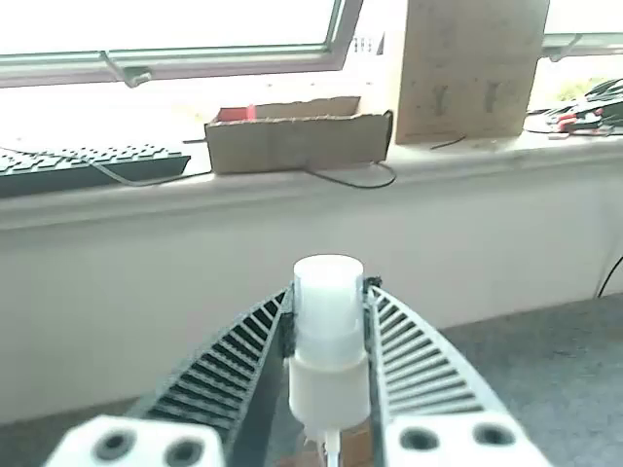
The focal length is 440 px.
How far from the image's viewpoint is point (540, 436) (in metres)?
0.47

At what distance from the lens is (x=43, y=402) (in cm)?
50.6

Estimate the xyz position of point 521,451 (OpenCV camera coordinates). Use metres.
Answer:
(0.033, 0.035, 0.070)

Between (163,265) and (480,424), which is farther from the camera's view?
(163,265)

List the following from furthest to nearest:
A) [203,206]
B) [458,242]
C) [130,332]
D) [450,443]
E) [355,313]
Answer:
[458,242] > [130,332] > [203,206] > [355,313] > [450,443]

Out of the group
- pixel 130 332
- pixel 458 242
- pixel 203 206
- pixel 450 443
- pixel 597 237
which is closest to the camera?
pixel 450 443

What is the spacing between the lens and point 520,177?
0.58 metres

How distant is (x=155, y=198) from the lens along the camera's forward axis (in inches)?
16.96

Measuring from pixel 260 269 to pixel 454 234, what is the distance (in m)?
0.26

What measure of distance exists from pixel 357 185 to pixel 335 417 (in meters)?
0.36

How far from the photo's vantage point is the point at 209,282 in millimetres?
512

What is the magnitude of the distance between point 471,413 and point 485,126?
1.842 ft

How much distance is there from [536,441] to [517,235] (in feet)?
0.88

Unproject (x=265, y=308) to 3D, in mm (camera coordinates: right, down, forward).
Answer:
(-13, 23, 130)

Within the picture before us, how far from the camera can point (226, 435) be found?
82 millimetres

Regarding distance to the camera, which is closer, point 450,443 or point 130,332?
point 450,443

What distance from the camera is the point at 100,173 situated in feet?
1.35

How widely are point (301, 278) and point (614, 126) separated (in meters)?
0.67

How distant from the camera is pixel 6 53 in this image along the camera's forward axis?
52.9 cm

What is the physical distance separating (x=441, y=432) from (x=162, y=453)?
4.6 cm

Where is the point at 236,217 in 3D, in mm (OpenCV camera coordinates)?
(-83, -17, 489)

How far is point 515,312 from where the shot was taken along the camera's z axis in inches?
26.52
